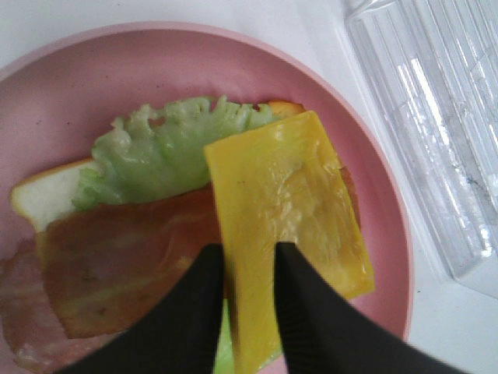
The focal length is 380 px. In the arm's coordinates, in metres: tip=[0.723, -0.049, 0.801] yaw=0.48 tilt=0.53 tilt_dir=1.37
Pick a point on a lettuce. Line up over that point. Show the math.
Lettuce: at (149, 159)
Spot straight below the gripper: (246, 270)
Offset right in the image ≈ -0.026 m
Offset up in the image ≈ 0.036 m
Image right, in the arm's axes = (cos(yaw), sin(yaw)) = (cos(0.48), sin(0.48)) = (0.887, 0.462)
Image up, in the arm's axes = (-sin(yaw), cos(yaw)) = (-0.462, 0.887)
Move = offset right · image right + offset up · image up = -0.026 · (0.887, 0.462) + 0.036 · (-0.462, 0.887) = (-0.040, 0.020) m
Target = tip + move = (0.723, -0.049) + (-0.040, 0.020) = (0.683, -0.029) m
Length of the move = √((-0.040)² + 0.020²) = 0.045 m
Already lined up (within 0.02 m)? 0.045 ≥ 0.02, so no
